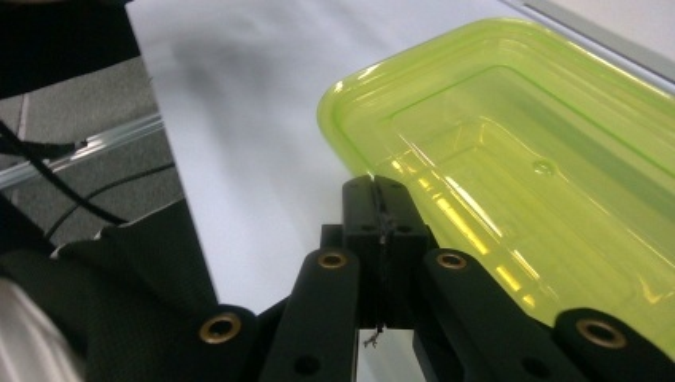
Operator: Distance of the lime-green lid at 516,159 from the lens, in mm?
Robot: 176 millimetres
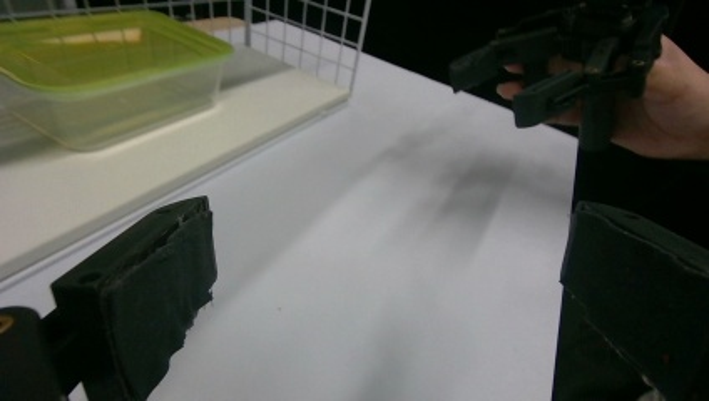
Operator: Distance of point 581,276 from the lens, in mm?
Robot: 84 millimetres
